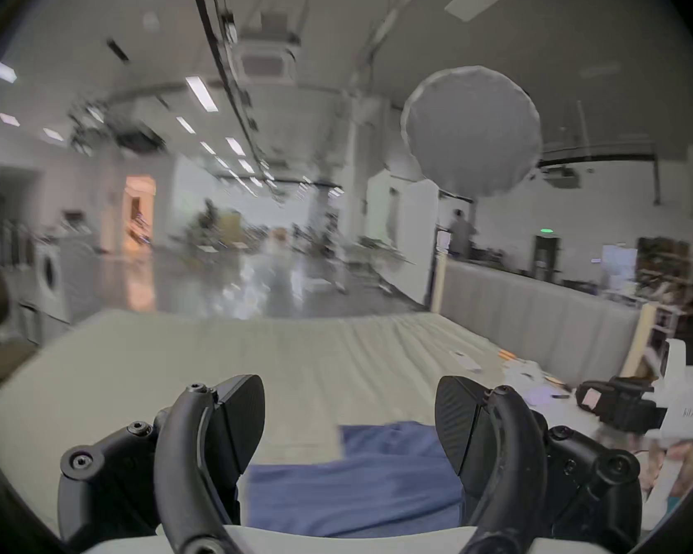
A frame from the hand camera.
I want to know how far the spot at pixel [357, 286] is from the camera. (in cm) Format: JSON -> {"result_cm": 418.2}
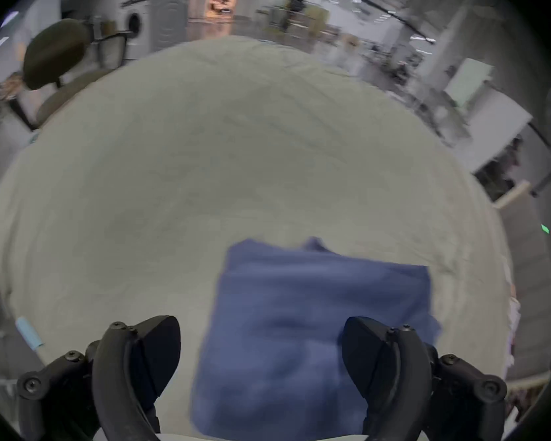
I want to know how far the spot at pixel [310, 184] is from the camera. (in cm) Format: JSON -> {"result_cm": 21.4}
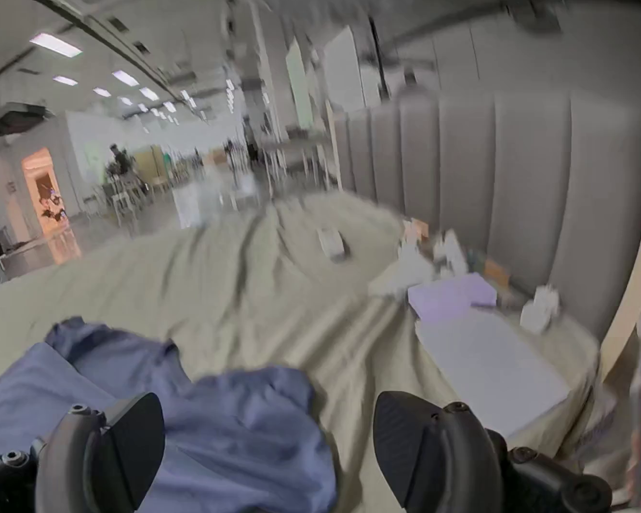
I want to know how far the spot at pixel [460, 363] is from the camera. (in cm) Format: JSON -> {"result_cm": 32.8}
